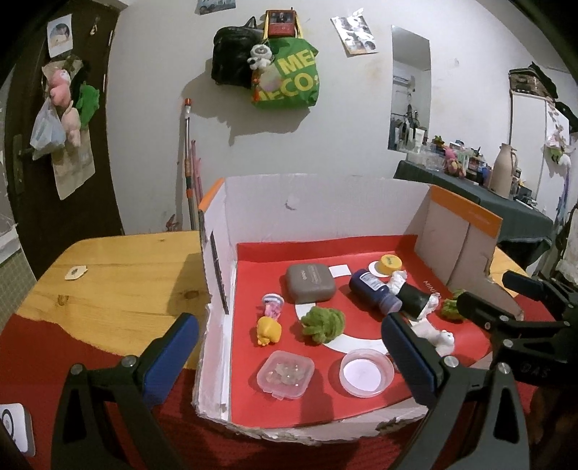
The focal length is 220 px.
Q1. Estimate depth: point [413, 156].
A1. Somewhere near 1069 mm.

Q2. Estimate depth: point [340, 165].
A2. Somewhere near 1146 mm.

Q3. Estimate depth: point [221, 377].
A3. Somewhere near 135 mm.

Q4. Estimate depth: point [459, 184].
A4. Somewhere near 745 mm.

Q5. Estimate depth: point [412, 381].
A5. Somewhere near 67 mm.

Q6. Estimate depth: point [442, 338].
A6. Somewhere near 141 mm.

